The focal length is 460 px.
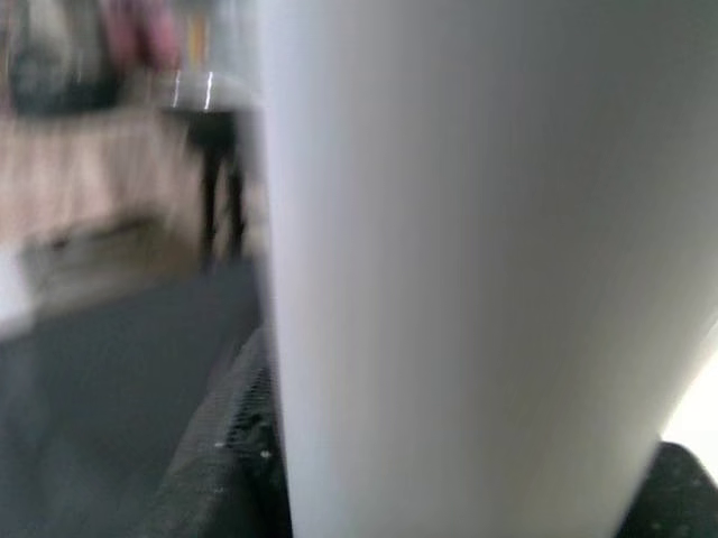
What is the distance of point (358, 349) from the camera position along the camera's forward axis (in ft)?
0.17

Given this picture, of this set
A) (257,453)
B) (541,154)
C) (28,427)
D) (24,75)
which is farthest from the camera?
(24,75)

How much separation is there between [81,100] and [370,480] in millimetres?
1040

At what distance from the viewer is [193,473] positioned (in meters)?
0.06

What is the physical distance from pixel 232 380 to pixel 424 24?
0.189 feet

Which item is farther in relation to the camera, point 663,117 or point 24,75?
point 24,75

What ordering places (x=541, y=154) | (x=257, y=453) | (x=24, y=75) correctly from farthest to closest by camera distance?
(x=24, y=75) > (x=257, y=453) > (x=541, y=154)

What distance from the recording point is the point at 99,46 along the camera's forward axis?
861mm

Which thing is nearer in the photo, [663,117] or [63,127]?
[663,117]

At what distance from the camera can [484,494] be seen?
5.7 cm

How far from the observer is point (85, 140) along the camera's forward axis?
88.7 centimetres

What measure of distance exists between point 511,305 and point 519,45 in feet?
0.08

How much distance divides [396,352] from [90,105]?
3.426ft

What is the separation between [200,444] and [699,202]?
0.07 m

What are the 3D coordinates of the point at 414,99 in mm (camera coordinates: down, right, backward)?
(-15, 5, -39)

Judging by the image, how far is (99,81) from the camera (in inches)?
34.66

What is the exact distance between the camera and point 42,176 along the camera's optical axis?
2.833 feet

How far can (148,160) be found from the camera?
0.98m

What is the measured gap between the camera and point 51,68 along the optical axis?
2.708 ft

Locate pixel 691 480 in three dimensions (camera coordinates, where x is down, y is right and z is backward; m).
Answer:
(0.029, 0.045, -0.062)

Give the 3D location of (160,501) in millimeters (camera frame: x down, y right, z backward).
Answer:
(30, -26, -58)

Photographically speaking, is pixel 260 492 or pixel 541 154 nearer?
pixel 541 154

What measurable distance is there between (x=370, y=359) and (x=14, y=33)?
3.390 ft
